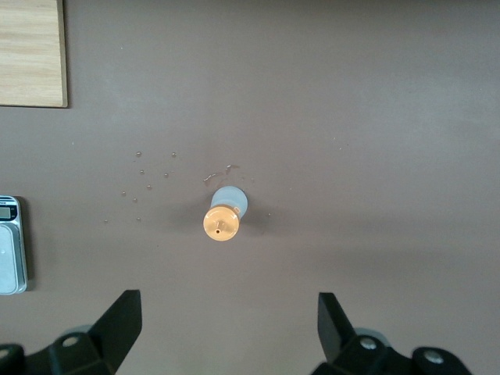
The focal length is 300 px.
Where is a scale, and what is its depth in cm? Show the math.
Location: (12, 259)
Edges: (13, 198), (13, 293)
Size in the image = 293 - 198 = 95 px
Actual size ~ 19.3 cm
Depth = focal length * actual size / size in the image = 300 * 19.3 / 95 = 60.9 cm
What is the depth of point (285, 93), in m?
0.576
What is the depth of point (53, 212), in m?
0.616
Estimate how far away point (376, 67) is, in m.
0.567
